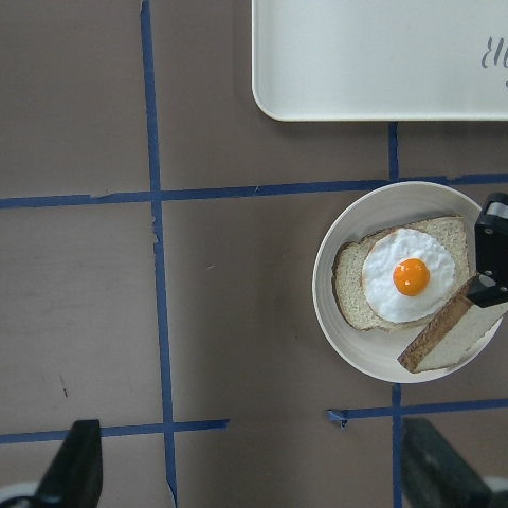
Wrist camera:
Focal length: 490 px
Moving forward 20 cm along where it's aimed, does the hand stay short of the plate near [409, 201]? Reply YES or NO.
YES.

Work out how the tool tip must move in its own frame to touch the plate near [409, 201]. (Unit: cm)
The TCP reaches the plate near [409, 201] after a tool-frame translation of 18.4 cm to the right, 7.4 cm up and 33.8 cm forward.

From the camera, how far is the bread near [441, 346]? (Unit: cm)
The camera is 41.7 cm from the bread near [441, 346].

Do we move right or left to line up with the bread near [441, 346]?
I'd say right.

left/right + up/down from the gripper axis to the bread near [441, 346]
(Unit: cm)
The alignment correction needed for the bread near [441, 346] in the gripper frame is 18.4 cm to the right and 4.8 cm down.

